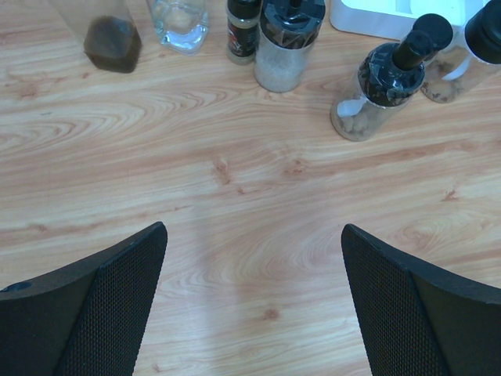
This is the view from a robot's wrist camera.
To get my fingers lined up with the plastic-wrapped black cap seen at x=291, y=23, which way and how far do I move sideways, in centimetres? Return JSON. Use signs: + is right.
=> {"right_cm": 3.4}
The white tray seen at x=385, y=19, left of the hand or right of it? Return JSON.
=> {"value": "right"}
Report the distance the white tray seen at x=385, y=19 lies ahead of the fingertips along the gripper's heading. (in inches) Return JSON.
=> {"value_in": 13.1}
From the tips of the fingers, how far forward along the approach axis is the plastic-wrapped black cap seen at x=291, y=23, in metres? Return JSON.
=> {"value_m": 0.223}
